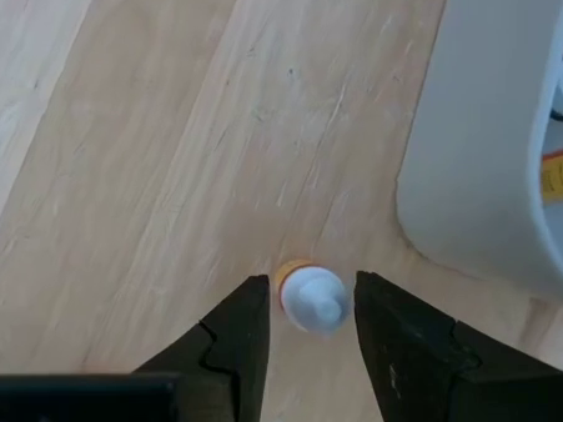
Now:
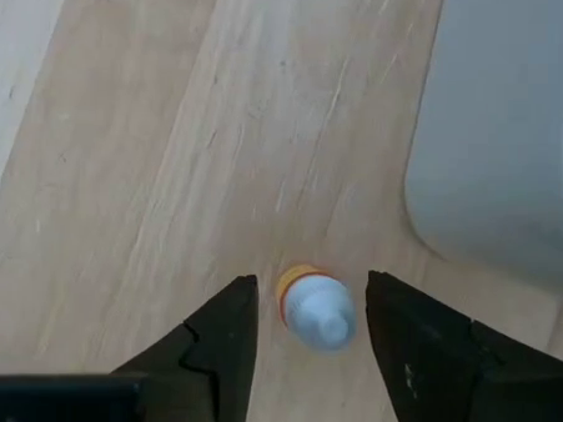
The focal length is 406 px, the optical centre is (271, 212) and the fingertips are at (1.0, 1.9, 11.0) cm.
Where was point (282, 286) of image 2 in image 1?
[281, 276]
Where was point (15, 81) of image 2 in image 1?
[40, 75]
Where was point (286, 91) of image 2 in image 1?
[292, 98]
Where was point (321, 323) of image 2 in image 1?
[317, 306]
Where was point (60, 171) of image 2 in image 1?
[78, 160]
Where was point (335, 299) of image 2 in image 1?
[329, 286]
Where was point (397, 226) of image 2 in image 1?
[387, 227]
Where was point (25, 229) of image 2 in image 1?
[42, 211]
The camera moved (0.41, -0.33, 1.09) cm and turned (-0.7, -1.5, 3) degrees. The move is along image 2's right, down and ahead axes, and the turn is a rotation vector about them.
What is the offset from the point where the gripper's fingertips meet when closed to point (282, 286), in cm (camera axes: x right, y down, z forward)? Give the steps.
Same point in image 1: (281, 276)
Lens distortion: small
Without the rotation = (281, 276) rotated by (0.7, 1.5, -3) degrees = (295, 270)
Disparity in y = 270 - 286 = -16 px
Pixels from centre = 270 - 212 = 58 px
Depth = (focal length * move down - pixels from centre * move ahead) / disparity = (406 * (-0.33) - 58 * 1.09) / (-16) = (-133.98 - 63.22) / (-16) = -197.2 / (-16) = 12.3 cm
Right of the camera = (x - centre x) * depth / focal length = (282 - 271) * 12.3 / 406 = 0.3 cm
Down from the camera = (y - centre y) * depth / focal length = (286 - 212) * 12.3 / 406 = 2.2 cm
Offset = (right, down, depth) - fingertips = (0.3, 2.2, 12.3) - (1.0, 1.9, 11.0) = (-0.7, 0.3, 1.3) cm
Between the fingers? maybe
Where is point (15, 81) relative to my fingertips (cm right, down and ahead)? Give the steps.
Same point in image 1: (40, 75)
Lens distortion: small
Without the rotation = (40, 75) rotated by (0.7, 1.5, -3) degrees = (46, 83)
Disparity in x = 46 - 15 = 31 px
Pixels from centre = 46 - 271 = -225 px
Depth = (focal length * move right - pixels from centre * move ahead) / disparity = (406 * 0.41 - (-225) * 1.09) / 31 = (166.46 - (-245.25)) / 31 = 411.71 / 31 = 13.3 cm
Right of the camera = (x - centre x) * depth / focal length = (15 - 271) * 13.3 / 406 = -8.4 cm
Down from the camera = (y - centre y) * depth / focal length = (81 - 212) * 13.3 / 406 = -4.3 cm
Offset = (right, down, depth) - fingertips = (-8.4, -4.3, 13.3) - (1.0, 1.9, 11.0) = (-9.4, -6.2, 2.3) cm
Between the fingers? no
